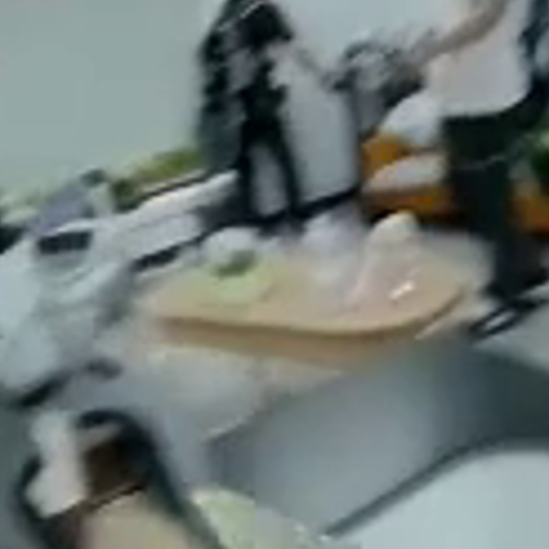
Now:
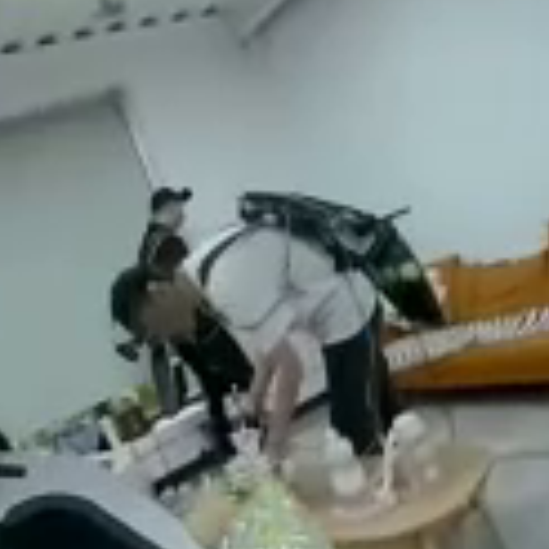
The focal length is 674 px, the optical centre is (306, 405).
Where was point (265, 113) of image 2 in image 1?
out of view
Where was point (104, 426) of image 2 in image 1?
[97, 194]
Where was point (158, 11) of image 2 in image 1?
out of view
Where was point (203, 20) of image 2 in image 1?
out of view
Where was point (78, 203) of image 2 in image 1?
out of view
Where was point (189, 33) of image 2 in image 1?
out of view
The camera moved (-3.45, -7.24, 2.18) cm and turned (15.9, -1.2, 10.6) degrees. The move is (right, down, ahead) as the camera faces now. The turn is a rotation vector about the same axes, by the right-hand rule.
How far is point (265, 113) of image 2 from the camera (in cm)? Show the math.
Match in image 1: out of view, so can't triangulate
Estimated depth ≈ 476.2 cm
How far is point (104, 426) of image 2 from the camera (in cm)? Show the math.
Match in image 1: (97, 194)
Lens distortion: too large to triangulate
Estimated depth ≈ 417.3 cm
